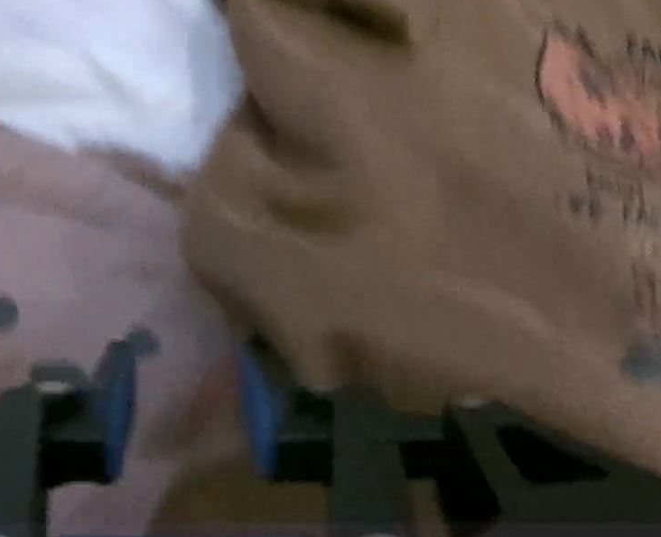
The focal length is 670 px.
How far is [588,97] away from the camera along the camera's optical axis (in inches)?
11.55

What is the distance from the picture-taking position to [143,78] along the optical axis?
224 millimetres

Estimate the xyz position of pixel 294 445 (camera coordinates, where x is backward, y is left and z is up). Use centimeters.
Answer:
(-9.4, 0.4, -2.5)

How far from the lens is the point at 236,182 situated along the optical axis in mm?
206

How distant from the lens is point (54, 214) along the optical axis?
0.196 metres

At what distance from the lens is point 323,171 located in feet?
0.690

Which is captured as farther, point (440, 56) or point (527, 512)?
point (440, 56)

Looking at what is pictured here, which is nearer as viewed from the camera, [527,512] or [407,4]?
[527,512]

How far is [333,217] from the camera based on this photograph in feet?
0.669

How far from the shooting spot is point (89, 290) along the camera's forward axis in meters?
0.192

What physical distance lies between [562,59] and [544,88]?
1.25 inches

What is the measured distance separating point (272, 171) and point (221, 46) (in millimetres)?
64

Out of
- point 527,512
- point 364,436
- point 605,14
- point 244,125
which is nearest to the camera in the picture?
point 527,512

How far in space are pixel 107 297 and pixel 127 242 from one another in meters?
0.019

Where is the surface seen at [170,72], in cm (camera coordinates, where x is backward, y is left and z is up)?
(-22.9, 5.7, 7.0)

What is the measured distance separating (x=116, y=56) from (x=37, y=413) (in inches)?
6.71

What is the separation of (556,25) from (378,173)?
0.173 metres

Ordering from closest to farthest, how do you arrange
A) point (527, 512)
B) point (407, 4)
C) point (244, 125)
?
1. point (527, 512)
2. point (244, 125)
3. point (407, 4)

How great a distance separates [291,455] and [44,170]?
0.485 ft

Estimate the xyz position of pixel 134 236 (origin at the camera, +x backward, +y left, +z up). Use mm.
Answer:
(-203, 61, 10)

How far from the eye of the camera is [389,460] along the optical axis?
85mm

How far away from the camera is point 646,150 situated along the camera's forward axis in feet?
0.972

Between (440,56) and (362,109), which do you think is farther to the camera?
(440,56)
